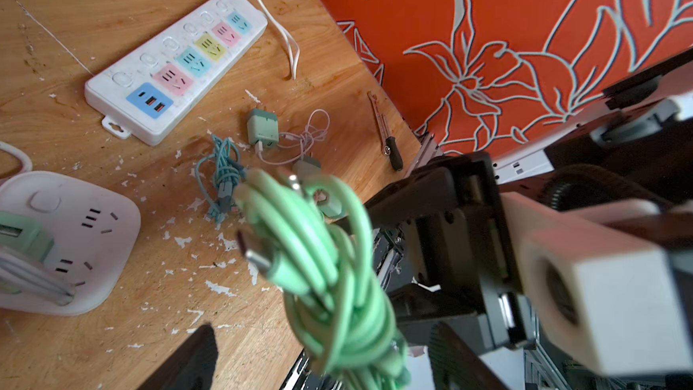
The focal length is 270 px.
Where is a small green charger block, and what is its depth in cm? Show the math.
Location: (263, 127)
Endpoints: (263, 110), (263, 145)
Size in pixels = 145 - 110 = 35 px
Real size ≈ 5.0 cm
Depth = focal length × real size / size in pixels = 270 × 5.0 / 35 = 38.6 cm
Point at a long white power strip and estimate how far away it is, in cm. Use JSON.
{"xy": [117, 90], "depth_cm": 28.2}
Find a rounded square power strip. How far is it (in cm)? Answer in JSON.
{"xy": [100, 210], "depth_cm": 23.8}
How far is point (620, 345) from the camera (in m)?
0.073
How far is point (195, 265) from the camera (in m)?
0.295
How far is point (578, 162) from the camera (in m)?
0.197
